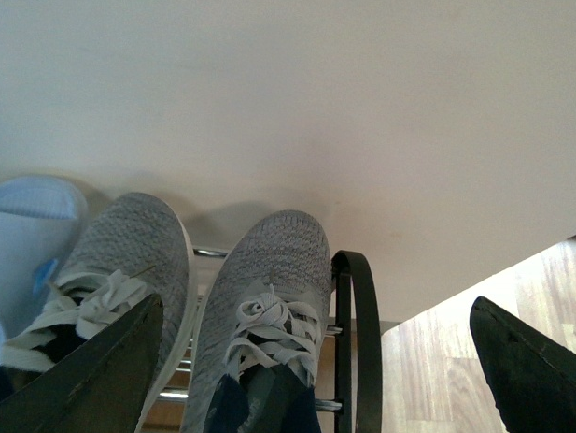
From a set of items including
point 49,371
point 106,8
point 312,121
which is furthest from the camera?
point 312,121

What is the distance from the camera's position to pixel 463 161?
26.9 centimetres

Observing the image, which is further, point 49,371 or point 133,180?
point 133,180

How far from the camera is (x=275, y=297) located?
0.22 metres

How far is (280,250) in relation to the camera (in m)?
0.26

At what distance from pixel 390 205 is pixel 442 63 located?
14.4 centimetres

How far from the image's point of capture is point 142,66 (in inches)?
8.36

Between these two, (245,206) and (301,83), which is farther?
(245,206)

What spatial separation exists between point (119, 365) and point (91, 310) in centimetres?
12.7

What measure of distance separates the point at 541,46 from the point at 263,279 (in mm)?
201

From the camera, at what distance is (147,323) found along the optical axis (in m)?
0.09

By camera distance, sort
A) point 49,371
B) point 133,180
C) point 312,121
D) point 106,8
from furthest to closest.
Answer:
point 133,180 → point 312,121 → point 106,8 → point 49,371

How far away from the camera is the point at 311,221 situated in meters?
0.29

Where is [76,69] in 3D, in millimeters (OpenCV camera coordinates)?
(-124, -86, 216)

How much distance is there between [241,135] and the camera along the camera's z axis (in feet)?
0.84

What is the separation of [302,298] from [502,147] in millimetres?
172

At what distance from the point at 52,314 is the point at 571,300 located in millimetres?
1261

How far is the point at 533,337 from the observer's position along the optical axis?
81 mm

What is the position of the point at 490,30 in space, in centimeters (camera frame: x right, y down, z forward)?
(10.0, -9.2, 18.3)

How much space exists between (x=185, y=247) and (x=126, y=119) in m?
0.10

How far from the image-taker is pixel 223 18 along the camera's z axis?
7.27 inches

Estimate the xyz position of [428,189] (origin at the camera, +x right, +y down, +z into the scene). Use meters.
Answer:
(0.114, -0.022, 0.301)

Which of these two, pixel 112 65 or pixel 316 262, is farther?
pixel 316 262
